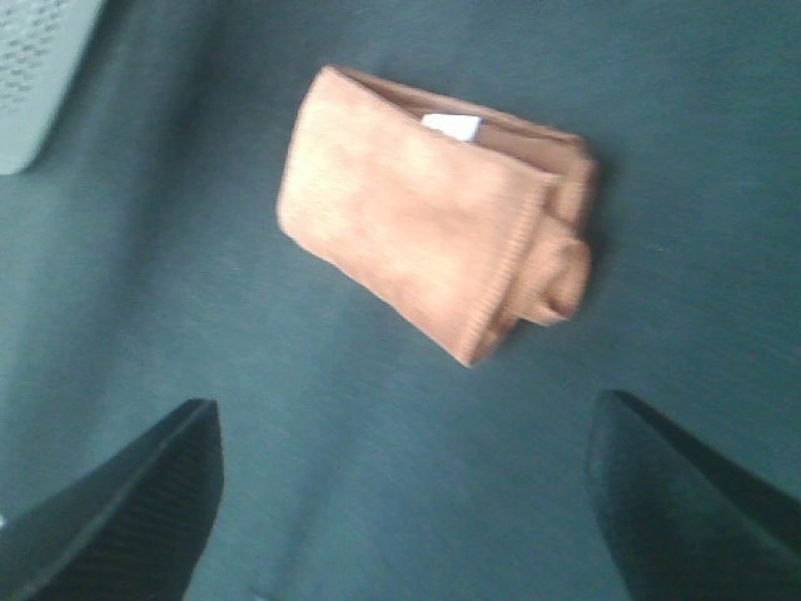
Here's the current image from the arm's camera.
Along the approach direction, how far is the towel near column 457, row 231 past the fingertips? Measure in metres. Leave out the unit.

0.205

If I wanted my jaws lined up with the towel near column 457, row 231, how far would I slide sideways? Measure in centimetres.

right 3.3

